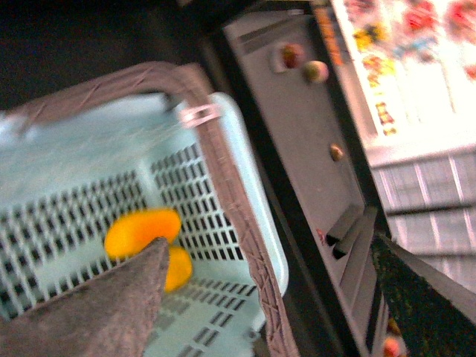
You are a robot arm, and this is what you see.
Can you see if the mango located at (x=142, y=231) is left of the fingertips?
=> yes
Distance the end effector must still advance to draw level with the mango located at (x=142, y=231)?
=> around 24.4cm
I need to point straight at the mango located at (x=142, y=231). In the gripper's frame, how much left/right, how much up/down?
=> left: 14.2cm, down: 19.8cm
